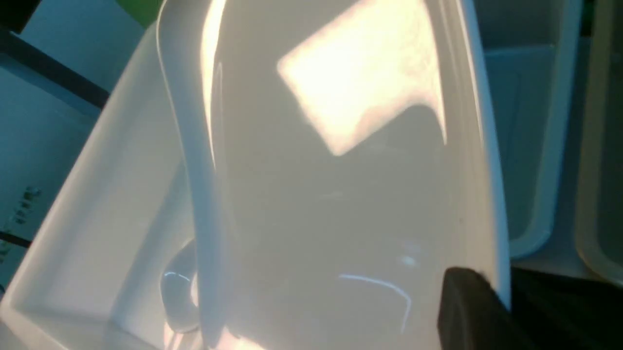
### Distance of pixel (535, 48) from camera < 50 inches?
yes

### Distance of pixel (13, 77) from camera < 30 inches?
no

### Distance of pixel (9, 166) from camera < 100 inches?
yes

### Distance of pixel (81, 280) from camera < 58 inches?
yes

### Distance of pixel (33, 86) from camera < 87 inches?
yes

